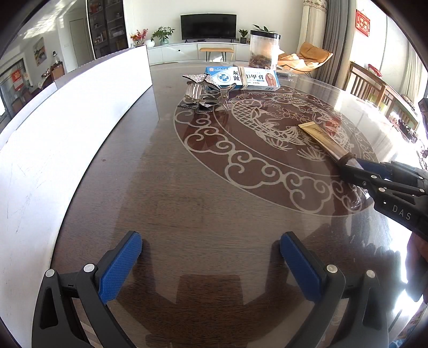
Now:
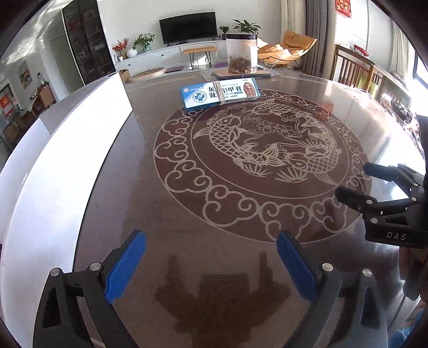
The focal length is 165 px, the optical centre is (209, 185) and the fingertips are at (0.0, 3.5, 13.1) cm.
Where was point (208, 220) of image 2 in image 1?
[230, 180]
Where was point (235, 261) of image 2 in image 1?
[260, 224]
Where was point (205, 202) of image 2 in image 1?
[228, 163]
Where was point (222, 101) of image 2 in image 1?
[244, 85]
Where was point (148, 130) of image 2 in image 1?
[168, 101]
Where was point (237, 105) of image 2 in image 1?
[257, 92]
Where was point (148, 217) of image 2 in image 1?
[163, 173]
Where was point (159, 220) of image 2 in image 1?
[176, 176]
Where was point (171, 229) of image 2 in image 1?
[190, 185]
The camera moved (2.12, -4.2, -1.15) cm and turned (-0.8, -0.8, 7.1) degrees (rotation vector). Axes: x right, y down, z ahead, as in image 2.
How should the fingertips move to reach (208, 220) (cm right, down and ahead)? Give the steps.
In image 1: (230, 180)
Lens distortion: small
Without the rotation = (230, 180) rotated by (0.8, 0.8, -7.1) degrees = (231, 175)
Disparity in y = 175 − 220 = -45 px
Pixels from centre = 175 − 185 = -10 px
Depth = (focal length × move down − pixels from centre × move ahead) ÷ disparity = (165 × (-4.2) − (-10) × (-1.15)) ÷ (-45) = (-693 − 11.5) ÷ (-45) = -704.5 ÷ (-45) = 15.7 cm
Right of the camera = (x − centre x) × depth ÷ focal length = (208 − 209) × 15.7 ÷ 165 = -0.1 cm
Down from the camera = (y − centre y) × depth ÷ focal length = (220 − 185) × 15.7 ÷ 165 = 3.3 cm
From the fingertips = (right, down, depth) − fingertips = (-0.1, 3.3, 15.7) − (0.0, 3.5, 13.1) = (-0.1, -0.2, 2.6) cm
Would closing now pinch that exact spot? no
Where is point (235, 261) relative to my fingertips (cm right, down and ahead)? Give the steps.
In image 1: (260, 224)
Lens distortion: too large to triangulate
Depth by eye ≈ 13.2 cm
Right of the camera ≈ 2.2 cm
Down from the camera ≈ 6.5 cm
From the fingertips = (right, down, depth) − fingertips = (2.2, 6.5, 13.2) − (0.0, 3.5, 13.1) = (2.2, 3.0, 0.1) cm
Would closing now pinch that exact spot? no
